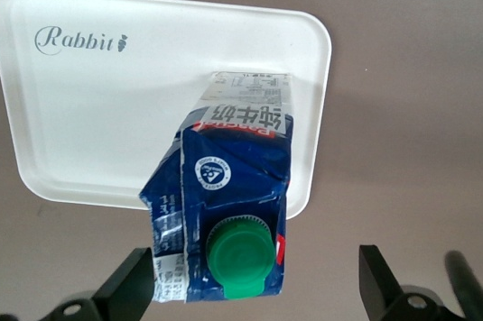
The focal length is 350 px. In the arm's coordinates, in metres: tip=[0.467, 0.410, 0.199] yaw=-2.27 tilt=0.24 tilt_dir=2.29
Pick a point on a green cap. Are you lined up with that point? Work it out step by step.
Green cap: pixel (239, 245)
Spot straight below the gripper: (256, 251)
Offset right in the image ≈ -0.006 m
Offset up in the image ≈ 0.012 m
Image right, in the arm's axes = (cos(yaw), sin(yaw)) = (cos(-2.27), sin(-2.27)) = (-0.644, -0.765)
Image up, in the arm's axes = (-sin(yaw), cos(yaw)) = (0.765, -0.644)
Move = offset right × image right + offset up × image up = -0.006 × (-0.644, -0.765) + 0.012 × (0.765, -0.644) = (0.013, -0.003) m
Goal = tip + move = (0.467, 0.410) + (0.013, -0.003) = (0.480, 0.407) m
Length of the move = √(0.013² + (-0.003)²) = 0.013 m
Lined up (within 0.02 m)? 0.013 < 0.02, so yes
